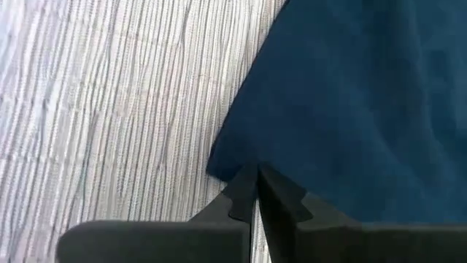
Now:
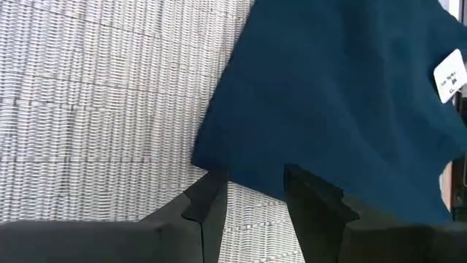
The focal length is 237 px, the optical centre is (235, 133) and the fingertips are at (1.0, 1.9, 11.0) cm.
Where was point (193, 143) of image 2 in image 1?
[209, 152]
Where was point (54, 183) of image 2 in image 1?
[71, 186]
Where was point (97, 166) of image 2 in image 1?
[113, 172]
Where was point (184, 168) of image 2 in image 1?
[198, 178]
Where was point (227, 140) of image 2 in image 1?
[245, 150]
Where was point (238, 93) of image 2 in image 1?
[258, 103]
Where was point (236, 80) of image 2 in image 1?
[257, 90]
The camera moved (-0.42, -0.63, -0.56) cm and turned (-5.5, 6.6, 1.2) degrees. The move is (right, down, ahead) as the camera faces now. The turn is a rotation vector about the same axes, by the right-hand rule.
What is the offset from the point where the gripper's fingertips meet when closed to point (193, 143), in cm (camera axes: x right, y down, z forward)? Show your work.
Same point in image 1: (209, 152)
Lens distortion: small
Corrected for the turn = (209, 152) rotated by (5.5, -6.6, -1.2) degrees = (181, 130)
Disparity in y = 130 - 143 = -13 px
Pixels from centre = 130 - 133 = -3 px
Depth = (focal length * move down - pixels from centre * move ahead) / disparity = (237 * (-0.63) - (-3) * (-0.56)) / (-13) = (-149.31 - 1.68) / (-13) = -150.99 / (-13) = 11.6 cm
Right of the camera = (x - centre x) * depth / focal length = (193 - 235) * 11.6 / 237 = -2.1 cm
Down from the camera = (y - centre y) * depth / focal length = (143 - 133) * 11.6 / 237 = 0.5 cm
Offset = (right, down, depth) - fingertips = (-2.1, 0.5, 11.6) - (1.0, 1.9, 11.0) = (-3.1, -1.4, 0.6) cm
Is that point where the fingertips would close? maybe
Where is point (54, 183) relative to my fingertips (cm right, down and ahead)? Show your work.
Same point in image 1: (71, 186)
Lens distortion: small
Corrected for the turn = (71, 186) rotated by (5.5, -6.6, -1.2) degrees = (32, 170)
Disparity in x = 32 - 54 = -22 px
Pixels from centre = 32 - 235 = -203 px
Depth = (focal length * move right - pixels from centre * move ahead) / disparity = (237 * (-0.42) - (-203) * (-0.56)) / (-22) = (-99.54 - 113.68) / (-22) = -213.22 / (-22) = 9.7 cm
Right of the camera = (x - centre x) * depth / focal length = (54 - 235) * 9.7 / 237 = -7.4 cm
Down from the camera = (y - centre y) * depth / focal length = (183 - 133) * 9.7 / 237 = 2.0 cm
Offset = (right, down, depth) - fingertips = (-7.4, 2.0, 9.7) - (1.0, 1.9, 11.0) = (-8.4, 0.1, -1.3) cm
Is that point where the fingertips would close? no
